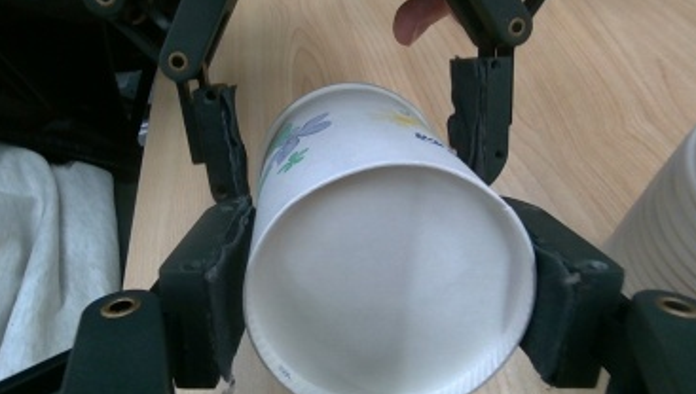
[request] How far does the flowered cup near (382, 281) lie from the point of view of this shot?
a) 0.115 metres
b) 0.073 metres
c) 0.047 metres
[reply] b
[request] how far away is the point at (492, 214) from the camera in this shot
a) 0.021 metres
b) 0.071 metres
c) 0.039 metres
d) 0.130 metres
[reply] b
[request] How far does the point at (74, 205) lie from the point of view of this shot?
a) 0.176 metres
b) 0.283 metres
[reply] b
[request] quick check: the point at (476, 17) or the point at (171, 154) closer to cam?
a) the point at (171, 154)
b) the point at (476, 17)
[reply] b
[request] Range to the point at (21, 124)?
a) 0.299 metres
b) 0.457 metres
c) 0.196 metres
d) 0.129 metres
[reply] a
[request] What depth does the camera see the point at (456, 302) at?
a) 0.108 metres
b) 0.075 metres
[reply] b
[request] How far away does the point at (21, 268) sit from the point where this was shot?
a) 0.144 metres
b) 0.389 metres
c) 0.237 metres
d) 0.640 metres
[reply] c
[request] How far are the flowered cup near (382, 281) and the point at (476, 17) from each other?
a) 0.152 metres
b) 0.092 metres
[reply] b
